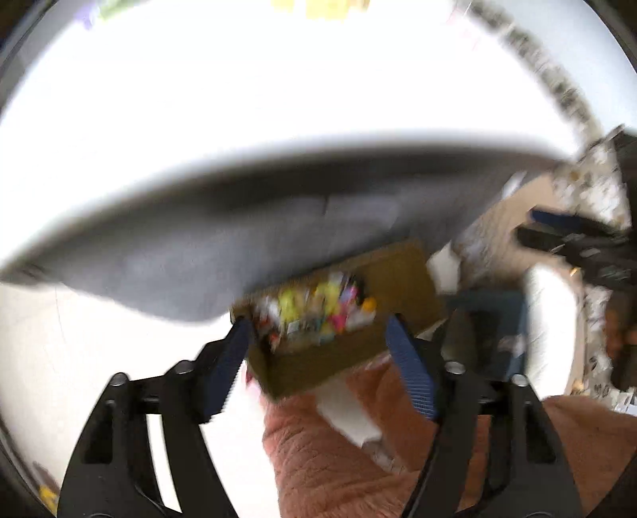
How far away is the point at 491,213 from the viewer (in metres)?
0.702

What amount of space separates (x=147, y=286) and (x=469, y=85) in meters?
0.333

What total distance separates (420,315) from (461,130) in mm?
504

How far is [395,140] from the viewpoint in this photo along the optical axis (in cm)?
9.4

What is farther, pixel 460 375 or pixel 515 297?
pixel 515 297

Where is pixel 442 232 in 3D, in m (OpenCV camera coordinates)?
(0.248, -0.055, 0.451)

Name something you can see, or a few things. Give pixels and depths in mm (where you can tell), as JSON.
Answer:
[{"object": "grey cloth", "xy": [180, 254], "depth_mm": 165}, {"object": "white table", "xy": [278, 99], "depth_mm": 72}, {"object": "brown cardboard box", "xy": [398, 275]}]

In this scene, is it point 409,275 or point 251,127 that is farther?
point 409,275

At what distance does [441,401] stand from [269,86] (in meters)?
0.122

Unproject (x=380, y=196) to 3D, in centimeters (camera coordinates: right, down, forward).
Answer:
(4.6, -4.9, 18.2)

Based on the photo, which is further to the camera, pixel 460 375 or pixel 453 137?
pixel 453 137

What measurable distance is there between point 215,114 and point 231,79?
0.068 ft

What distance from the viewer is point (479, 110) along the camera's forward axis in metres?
0.104

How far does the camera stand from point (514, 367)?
1.317 ft

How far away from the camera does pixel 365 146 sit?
0.307ft

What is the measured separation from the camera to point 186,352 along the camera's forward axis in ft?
2.252

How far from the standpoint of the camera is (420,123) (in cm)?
8.5

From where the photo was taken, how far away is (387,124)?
0.081 m
